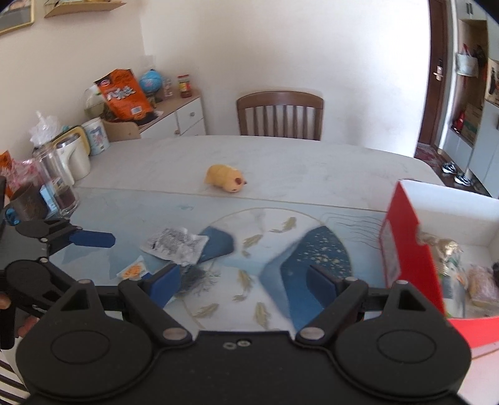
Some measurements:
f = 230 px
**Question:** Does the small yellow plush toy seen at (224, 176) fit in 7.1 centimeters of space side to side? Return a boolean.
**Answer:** True

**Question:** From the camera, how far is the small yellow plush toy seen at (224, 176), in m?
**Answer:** About 0.433 meters

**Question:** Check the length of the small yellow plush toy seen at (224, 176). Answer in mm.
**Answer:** About 77 millimeters

